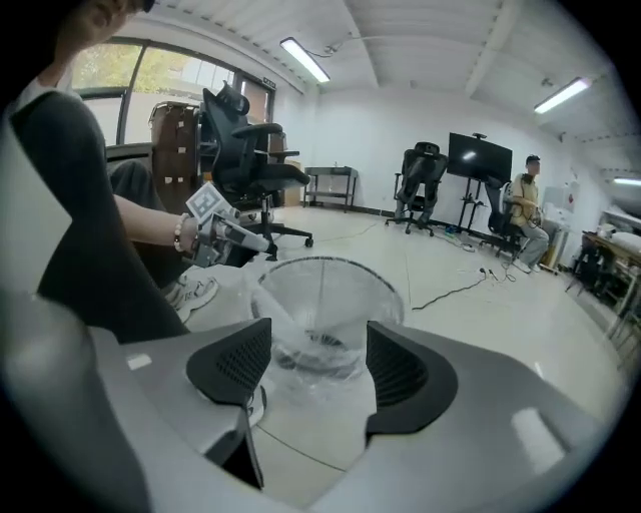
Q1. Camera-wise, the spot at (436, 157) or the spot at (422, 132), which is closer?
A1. The spot at (436, 157)

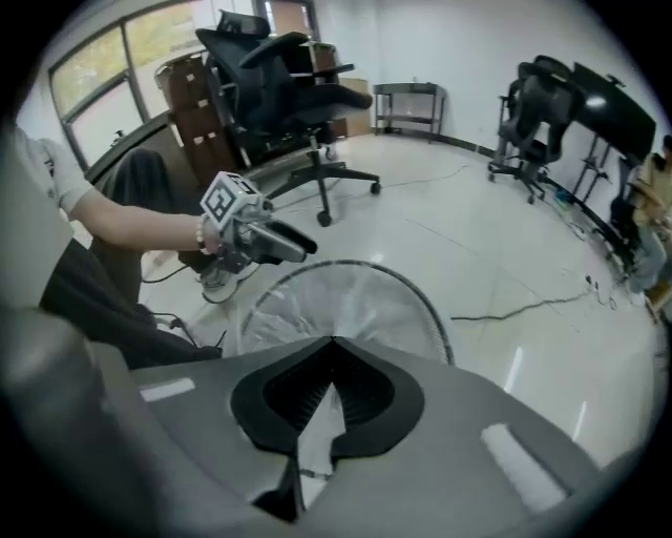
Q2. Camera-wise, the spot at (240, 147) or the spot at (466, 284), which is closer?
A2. The spot at (466, 284)

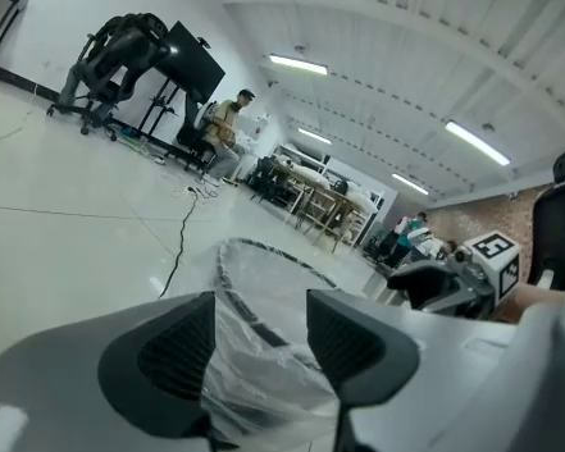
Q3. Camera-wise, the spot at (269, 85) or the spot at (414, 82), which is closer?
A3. The spot at (414, 82)

